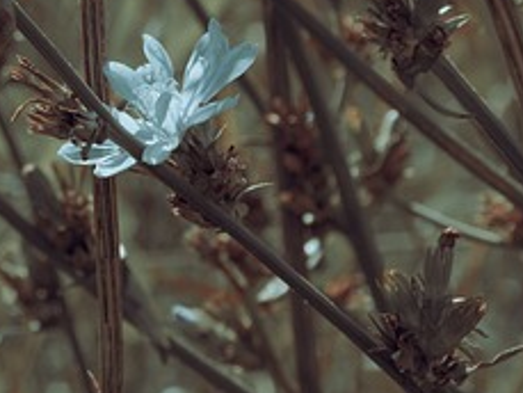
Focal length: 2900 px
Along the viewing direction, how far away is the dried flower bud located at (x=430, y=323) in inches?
18.5

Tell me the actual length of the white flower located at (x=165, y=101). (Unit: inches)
1.4

